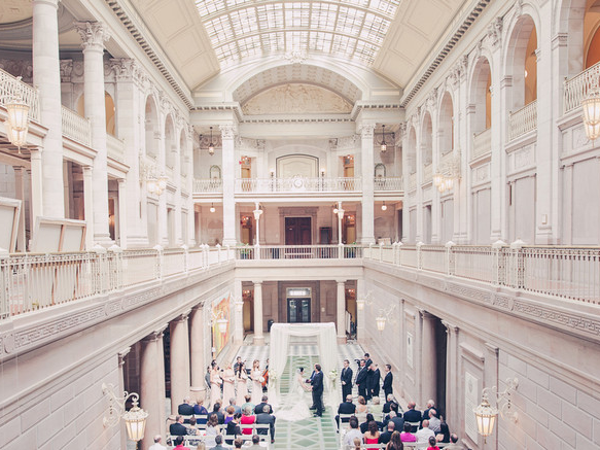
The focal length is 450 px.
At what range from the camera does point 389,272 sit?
17.2m

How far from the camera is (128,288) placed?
27.4 feet

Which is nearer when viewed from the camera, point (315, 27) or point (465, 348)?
point (465, 348)

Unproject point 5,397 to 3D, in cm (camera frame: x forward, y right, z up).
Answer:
(477, -317, -186)

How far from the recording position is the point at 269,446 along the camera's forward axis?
10.4m

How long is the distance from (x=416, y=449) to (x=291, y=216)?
24.1m

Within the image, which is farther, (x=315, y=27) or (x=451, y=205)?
(x=315, y=27)

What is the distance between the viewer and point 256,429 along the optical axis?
444 inches

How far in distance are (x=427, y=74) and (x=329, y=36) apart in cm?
742

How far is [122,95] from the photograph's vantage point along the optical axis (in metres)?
16.8

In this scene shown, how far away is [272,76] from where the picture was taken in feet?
93.5

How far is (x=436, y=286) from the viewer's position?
11064mm

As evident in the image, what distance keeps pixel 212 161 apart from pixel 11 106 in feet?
73.7

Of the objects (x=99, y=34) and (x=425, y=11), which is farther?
(x=425, y=11)

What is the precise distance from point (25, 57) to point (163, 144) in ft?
20.4

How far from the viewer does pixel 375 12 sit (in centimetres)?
2182

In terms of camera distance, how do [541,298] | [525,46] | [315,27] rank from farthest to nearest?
[315,27]
[525,46]
[541,298]

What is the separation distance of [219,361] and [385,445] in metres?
11.6

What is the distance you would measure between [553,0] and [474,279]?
7306mm

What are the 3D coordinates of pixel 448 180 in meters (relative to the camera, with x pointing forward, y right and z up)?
(17.69, 5.81, 1.74)

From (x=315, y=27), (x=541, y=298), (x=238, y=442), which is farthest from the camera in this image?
(x=315, y=27)

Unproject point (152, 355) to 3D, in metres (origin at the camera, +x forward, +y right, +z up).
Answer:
(10.56, -3.49, -3.10)

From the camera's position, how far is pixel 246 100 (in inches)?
1184
